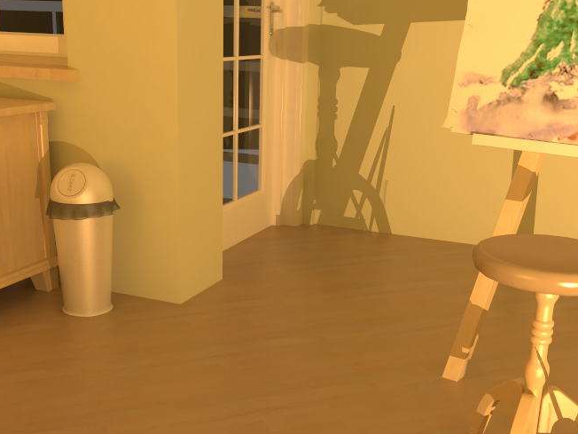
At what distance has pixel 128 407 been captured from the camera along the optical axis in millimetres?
2146

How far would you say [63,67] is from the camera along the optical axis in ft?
9.92

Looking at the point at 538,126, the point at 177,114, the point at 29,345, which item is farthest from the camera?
the point at 177,114

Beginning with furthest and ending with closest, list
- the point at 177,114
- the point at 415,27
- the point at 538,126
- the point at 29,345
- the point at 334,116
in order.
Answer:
1. the point at 334,116
2. the point at 415,27
3. the point at 177,114
4. the point at 29,345
5. the point at 538,126

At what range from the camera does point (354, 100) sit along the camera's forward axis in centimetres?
398

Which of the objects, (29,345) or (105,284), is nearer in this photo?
(29,345)

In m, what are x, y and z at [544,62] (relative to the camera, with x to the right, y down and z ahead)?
(0.70, -0.42, 2.17)

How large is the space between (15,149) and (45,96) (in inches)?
10.8

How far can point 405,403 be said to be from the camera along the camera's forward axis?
2.22 metres

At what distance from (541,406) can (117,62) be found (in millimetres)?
1856

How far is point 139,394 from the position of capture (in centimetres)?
223

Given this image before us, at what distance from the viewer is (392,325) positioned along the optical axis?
2803 millimetres

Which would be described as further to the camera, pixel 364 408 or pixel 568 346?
pixel 568 346

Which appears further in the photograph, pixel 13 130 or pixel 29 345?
pixel 13 130

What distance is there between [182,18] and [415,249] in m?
1.64

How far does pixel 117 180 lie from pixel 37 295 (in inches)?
21.4

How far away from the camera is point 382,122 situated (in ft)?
13.0

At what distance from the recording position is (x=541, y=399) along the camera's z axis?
1.86 m

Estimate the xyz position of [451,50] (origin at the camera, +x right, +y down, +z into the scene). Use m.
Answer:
(0.77, -0.78, 3.75)

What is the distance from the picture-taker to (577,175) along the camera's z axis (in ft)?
11.9

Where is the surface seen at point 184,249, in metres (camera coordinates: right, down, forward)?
(-0.39, 0.12, 2.94)

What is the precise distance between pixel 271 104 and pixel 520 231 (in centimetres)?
137

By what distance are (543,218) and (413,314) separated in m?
1.17
